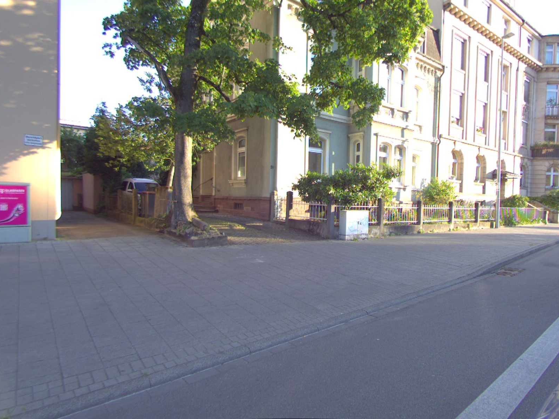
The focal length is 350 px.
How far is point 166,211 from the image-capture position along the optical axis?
453 inches

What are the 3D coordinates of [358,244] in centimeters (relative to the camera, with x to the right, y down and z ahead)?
(237, 102, 1036)

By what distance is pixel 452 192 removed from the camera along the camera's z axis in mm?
20514

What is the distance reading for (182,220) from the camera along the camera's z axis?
10.1 metres

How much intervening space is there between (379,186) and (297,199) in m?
3.89

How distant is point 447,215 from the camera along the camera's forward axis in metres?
16.7

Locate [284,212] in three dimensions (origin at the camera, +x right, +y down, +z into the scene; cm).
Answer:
(20, 10, 1379)

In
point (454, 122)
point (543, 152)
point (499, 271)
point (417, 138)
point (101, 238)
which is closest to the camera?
point (499, 271)

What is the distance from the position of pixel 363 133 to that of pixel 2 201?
13.4 metres

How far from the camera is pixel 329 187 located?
36.8 feet

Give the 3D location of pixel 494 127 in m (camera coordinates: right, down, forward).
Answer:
(16.53, -6.04, 25.87)

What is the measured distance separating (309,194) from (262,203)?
2.90 metres

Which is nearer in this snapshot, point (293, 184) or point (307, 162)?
point (293, 184)

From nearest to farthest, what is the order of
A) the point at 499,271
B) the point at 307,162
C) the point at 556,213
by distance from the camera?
the point at 499,271 → the point at 307,162 → the point at 556,213

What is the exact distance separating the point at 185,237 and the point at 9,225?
3830 millimetres

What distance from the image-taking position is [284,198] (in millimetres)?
13677

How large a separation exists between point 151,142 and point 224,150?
173 inches

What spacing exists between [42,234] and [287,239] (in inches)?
251

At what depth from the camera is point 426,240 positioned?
11.8 m

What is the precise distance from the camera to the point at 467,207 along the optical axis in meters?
16.9

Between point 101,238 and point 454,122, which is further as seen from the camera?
point 454,122

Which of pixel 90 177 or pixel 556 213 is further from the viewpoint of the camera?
pixel 556 213

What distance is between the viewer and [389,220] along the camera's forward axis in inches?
524
